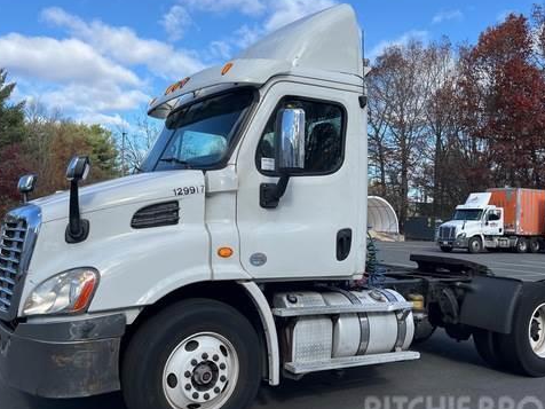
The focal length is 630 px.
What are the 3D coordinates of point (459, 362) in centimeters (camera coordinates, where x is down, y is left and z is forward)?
(176, -209, 703)

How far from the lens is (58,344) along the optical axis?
401cm

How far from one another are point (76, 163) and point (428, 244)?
3723 cm

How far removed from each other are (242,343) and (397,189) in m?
46.4

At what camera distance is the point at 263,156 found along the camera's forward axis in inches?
190

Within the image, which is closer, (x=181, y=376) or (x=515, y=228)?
(x=181, y=376)

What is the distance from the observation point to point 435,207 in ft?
163

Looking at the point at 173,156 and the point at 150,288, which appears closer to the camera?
the point at 150,288

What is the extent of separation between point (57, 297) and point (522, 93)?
40.5 metres

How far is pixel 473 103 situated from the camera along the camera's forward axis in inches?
1706

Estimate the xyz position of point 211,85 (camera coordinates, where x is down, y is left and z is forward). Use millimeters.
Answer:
(-947, 487, 5019)

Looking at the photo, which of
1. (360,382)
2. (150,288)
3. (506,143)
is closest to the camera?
(150,288)

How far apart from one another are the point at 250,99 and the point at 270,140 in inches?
14.6

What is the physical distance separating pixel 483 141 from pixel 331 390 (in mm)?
41842

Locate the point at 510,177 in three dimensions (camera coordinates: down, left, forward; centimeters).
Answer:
(-189, -1633, 4329)

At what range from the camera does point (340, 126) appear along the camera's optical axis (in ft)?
17.4

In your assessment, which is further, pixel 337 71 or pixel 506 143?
pixel 506 143

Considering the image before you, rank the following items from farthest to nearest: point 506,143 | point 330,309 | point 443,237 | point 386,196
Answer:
point 386,196
point 506,143
point 443,237
point 330,309

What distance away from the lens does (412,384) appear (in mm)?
6112

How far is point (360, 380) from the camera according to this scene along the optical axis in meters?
6.16

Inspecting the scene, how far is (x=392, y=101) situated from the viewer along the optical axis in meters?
48.1

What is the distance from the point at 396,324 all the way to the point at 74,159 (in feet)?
9.91

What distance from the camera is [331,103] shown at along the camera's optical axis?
17.3 feet
